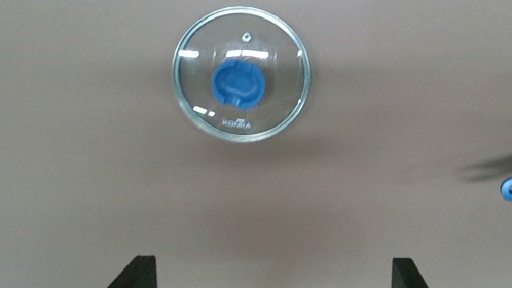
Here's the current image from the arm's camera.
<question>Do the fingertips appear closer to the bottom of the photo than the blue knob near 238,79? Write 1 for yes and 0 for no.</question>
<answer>1.</answer>
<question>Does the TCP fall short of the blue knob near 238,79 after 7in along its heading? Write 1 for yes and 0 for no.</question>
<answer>1</answer>
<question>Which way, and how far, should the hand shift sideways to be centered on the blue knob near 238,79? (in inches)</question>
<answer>Left: 2.5in.</answer>
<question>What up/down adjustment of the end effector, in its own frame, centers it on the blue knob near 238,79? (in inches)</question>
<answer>Up: 3.0in.</answer>
